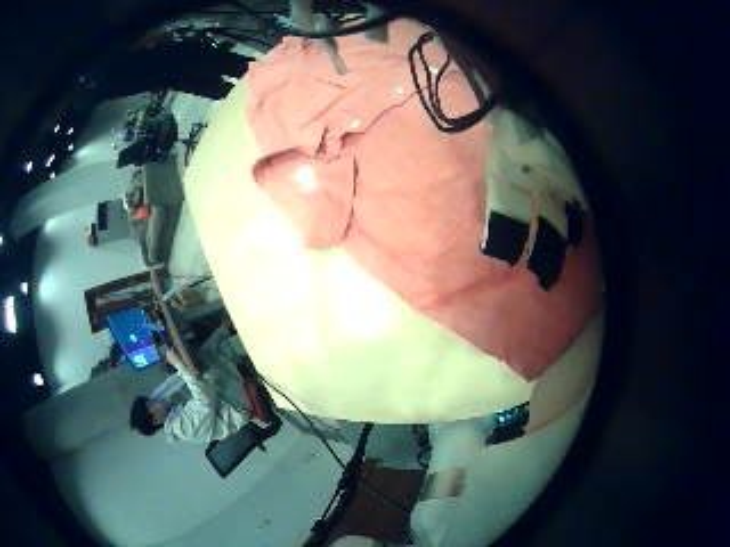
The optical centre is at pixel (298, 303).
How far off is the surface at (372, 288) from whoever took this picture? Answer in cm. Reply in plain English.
About 19.2 centimetres.
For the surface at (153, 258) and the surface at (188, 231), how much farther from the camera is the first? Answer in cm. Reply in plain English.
65.8 centimetres.
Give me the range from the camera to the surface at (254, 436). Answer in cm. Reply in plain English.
About 106.9 centimetres.
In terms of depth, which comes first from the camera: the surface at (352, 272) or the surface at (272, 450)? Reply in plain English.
The surface at (352, 272) is in front.
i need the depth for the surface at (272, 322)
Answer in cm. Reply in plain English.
The surface at (272, 322) sits about 32.8 centimetres away.
